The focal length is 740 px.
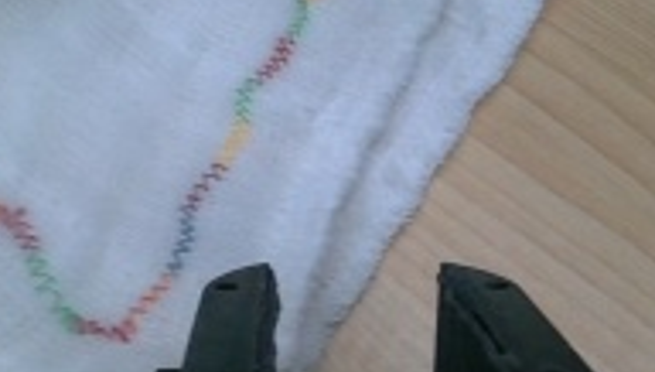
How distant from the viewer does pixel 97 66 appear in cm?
16.7

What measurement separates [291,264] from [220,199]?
0.069 ft

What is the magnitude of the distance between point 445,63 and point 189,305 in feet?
0.293

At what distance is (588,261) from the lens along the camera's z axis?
163 mm

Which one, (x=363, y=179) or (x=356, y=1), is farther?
(x=356, y=1)

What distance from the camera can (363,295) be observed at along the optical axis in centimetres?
14.9

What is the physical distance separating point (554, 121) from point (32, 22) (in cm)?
12.4

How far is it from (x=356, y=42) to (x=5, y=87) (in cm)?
8.1

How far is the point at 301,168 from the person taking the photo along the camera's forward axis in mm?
164

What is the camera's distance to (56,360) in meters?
0.132

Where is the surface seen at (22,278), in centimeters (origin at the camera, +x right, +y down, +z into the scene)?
(-5.9, 1.8, 13.9)

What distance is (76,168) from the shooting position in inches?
6.01

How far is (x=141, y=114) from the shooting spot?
16.2 centimetres

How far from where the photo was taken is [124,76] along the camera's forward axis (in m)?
0.167

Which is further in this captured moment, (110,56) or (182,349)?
(110,56)

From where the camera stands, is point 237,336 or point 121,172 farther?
point 121,172

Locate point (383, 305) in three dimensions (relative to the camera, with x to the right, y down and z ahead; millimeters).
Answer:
(11, 24, 149)

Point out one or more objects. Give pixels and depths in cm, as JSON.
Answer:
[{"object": "cloth", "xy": [86, 121], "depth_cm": 16.0}]
